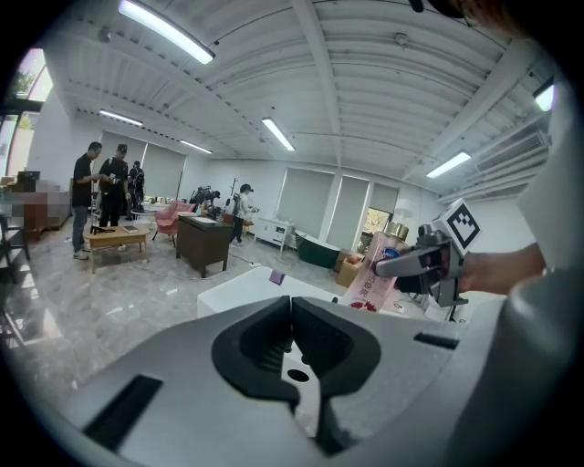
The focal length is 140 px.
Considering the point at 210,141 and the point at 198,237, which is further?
the point at 210,141

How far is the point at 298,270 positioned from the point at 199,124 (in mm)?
4600

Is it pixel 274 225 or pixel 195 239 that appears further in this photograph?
pixel 274 225

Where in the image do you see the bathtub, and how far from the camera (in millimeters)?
(317, 252), 3513 millimeters

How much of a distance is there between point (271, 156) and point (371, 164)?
3.246m

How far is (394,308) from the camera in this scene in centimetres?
199.9

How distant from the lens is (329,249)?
344.0cm

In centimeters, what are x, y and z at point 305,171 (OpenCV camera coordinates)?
(47.1, -195.1, 433.9)

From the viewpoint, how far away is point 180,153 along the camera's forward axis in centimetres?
420.6

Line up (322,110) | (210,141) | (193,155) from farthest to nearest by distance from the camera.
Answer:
(193,155)
(210,141)
(322,110)

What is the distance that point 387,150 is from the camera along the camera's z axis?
245.8 cm

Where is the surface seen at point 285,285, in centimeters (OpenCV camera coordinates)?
(-5.6, 51.8, 125.0)

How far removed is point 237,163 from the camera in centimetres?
510.1

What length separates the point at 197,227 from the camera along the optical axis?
1.659 metres

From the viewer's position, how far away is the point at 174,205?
103.05 inches

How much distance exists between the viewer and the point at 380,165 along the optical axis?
3.212 metres

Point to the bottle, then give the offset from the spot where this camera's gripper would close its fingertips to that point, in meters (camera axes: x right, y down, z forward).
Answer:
[372,279], offset (0.118, 0.022, 0.077)

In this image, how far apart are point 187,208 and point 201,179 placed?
3.955 metres

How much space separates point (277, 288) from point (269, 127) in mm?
2644
